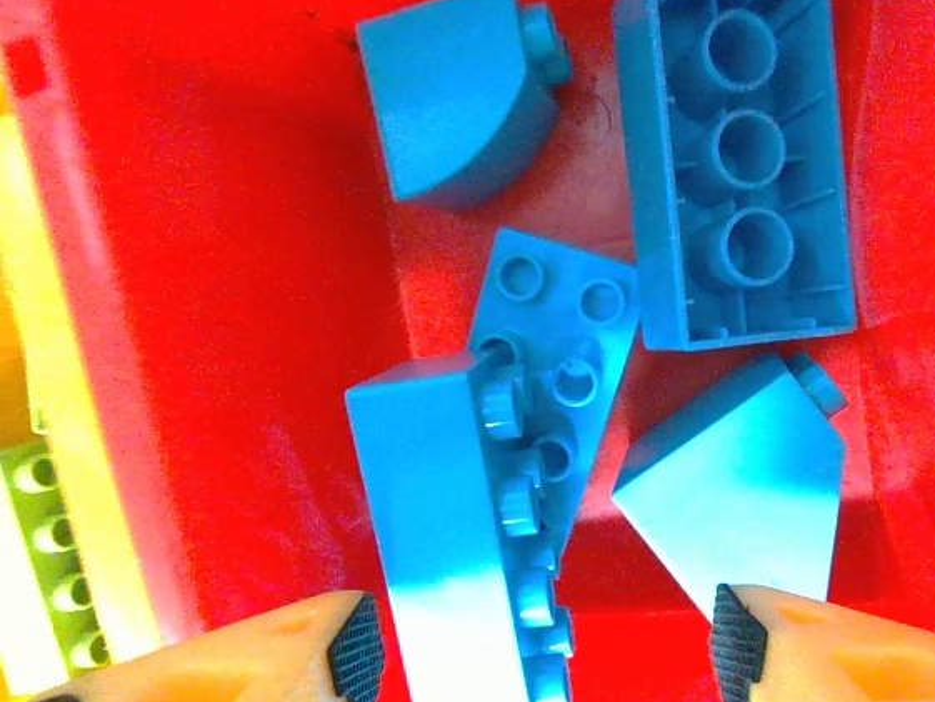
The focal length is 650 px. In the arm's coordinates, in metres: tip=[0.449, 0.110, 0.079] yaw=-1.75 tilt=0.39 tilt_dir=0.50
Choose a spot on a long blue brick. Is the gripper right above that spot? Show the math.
Long blue brick: at (450, 537)
Spot straight below the gripper: (568, 572)
Offset right in the picture ≈ -0.017 m
Offset up in the picture ≈ 0.009 m
Picture right, in the arm's axes = (cos(yaw), sin(yaw)) = (cos(-1.75), sin(-1.75)) = (-0.178, -0.984)
Picture up, in the arm's axes = (-sin(yaw), cos(yaw)) = (0.984, -0.178)
Move = offset right · picture right + offset up · picture up = -0.017 · (-0.178, -0.984) + 0.009 · (0.984, -0.178) = (0.012, 0.015) m
New position = tip + move = (0.449, 0.110) + (0.012, 0.015) = (0.461, 0.125) m
Distance to move = √(0.012² + 0.015²) = 0.019 m
Lined up (within 0.02 m)? 0.019 < 0.02, so yes
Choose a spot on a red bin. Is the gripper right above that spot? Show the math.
Red bin: at (200, 304)
Spot straight below the gripper: (568, 572)
Offset right in the picture ≈ -0.052 m
Offset up in the picture ≈ 0.045 m
Picture right, in the arm's axes = (cos(yaw), sin(yaw)) = (cos(-1.75), sin(-1.75)) = (-0.178, -0.984)
Picture up, in the arm's axes = (-sin(yaw), cos(yaw)) = (0.984, -0.178)
Move = offset right · picture right + offset up · picture up = -0.052 · (-0.178, -0.984) + 0.045 · (0.984, -0.178) = (0.054, 0.043) m
New position = tip + move = (0.449, 0.110) + (0.054, 0.043) = (0.503, 0.153) m
Distance to move = √(0.054² + 0.043²) = 0.069 m
Lined up (within 0.02 m)? 0.069 ≥ 0.02, so no
